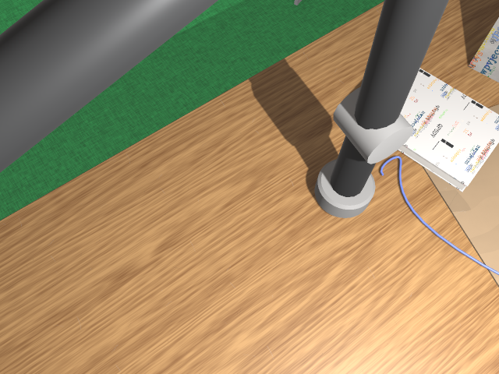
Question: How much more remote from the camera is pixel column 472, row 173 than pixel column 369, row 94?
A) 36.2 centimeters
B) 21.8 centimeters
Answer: B) 21.8 centimeters

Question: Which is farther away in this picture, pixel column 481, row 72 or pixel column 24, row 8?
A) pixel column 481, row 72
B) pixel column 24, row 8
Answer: B) pixel column 24, row 8

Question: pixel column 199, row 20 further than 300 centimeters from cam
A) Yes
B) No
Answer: B) No

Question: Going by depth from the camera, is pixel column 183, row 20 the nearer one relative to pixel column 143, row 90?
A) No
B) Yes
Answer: B) Yes

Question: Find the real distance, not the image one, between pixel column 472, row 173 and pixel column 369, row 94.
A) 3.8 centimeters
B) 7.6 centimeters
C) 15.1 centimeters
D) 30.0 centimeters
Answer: D) 30.0 centimeters

